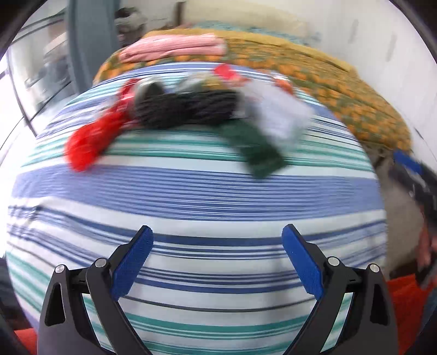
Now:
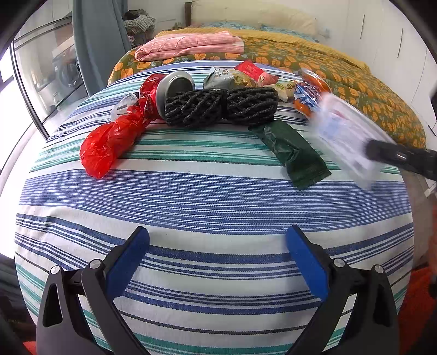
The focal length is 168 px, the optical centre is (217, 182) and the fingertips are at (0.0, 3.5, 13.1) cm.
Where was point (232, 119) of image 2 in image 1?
[196, 119]
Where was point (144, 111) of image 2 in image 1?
[121, 113]
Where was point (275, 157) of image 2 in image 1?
[235, 153]
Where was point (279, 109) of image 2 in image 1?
[244, 109]
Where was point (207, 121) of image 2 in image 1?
[175, 121]
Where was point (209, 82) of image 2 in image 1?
[181, 85]
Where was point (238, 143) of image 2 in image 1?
[202, 141]
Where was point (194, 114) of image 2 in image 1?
[162, 116]
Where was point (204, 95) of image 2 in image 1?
[170, 99]
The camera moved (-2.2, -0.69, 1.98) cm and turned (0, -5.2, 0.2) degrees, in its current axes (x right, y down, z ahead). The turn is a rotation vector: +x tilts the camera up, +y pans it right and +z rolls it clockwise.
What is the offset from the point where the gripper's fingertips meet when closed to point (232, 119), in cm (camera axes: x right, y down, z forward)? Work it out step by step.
Same point in image 1: (196, 119)
Lens distortion: too large to triangulate
Depth by eye ≈ 16.5 cm
Right of the camera ≈ 1.5 cm
Down from the camera ≈ -6.6 cm
Offset = (right, down, depth) − fingertips = (1.5, -6.6, 16.5) − (0.0, 3.5, 13.1) = (1.5, -10.1, 3.4) cm
Would the fingertips close on that exact spot? no
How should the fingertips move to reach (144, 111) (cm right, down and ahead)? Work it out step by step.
Same point in image 1: (121, 113)
Lens distortion: too large to triangulate
Depth by eye ≈ 16.0 cm
Right of the camera ≈ -8.1 cm
Down from the camera ≈ -7.8 cm
Offset = (right, down, depth) − fingertips = (-8.1, -7.8, 16.0) − (0.0, 3.5, 13.1) = (-8.1, -11.3, 2.9) cm
Would the fingertips close on that exact spot? no
